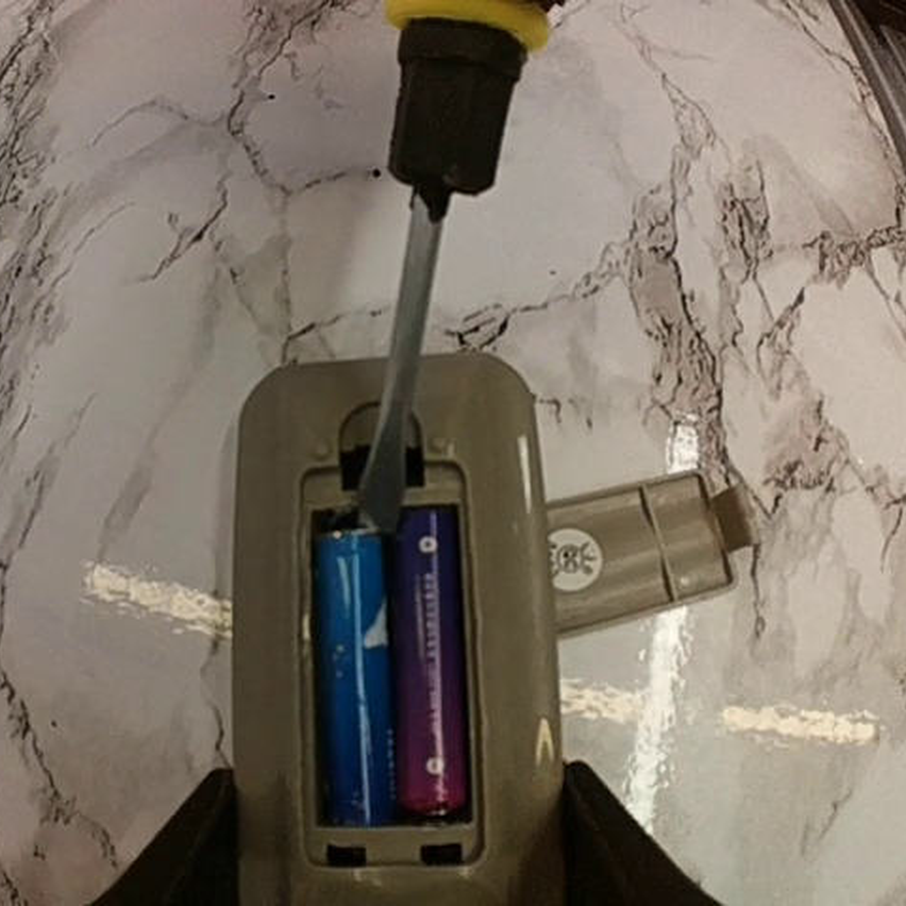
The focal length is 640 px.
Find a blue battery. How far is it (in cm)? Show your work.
Pixel: (350, 557)
Edges: (318, 680), (390, 677)
Size in pixels = √((390 - 318)² + (680 - 677)²) = 72 px
Real size ≈ 1.0 cm
Distance from the camera = focal length · real size / size in pixels = 640 · 1.0 / 72 = 8.9 cm
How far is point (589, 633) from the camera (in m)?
0.10
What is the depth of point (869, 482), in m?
0.11
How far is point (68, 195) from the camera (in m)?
0.14
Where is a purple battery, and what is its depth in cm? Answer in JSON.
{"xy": [425, 603], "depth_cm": 8.8}
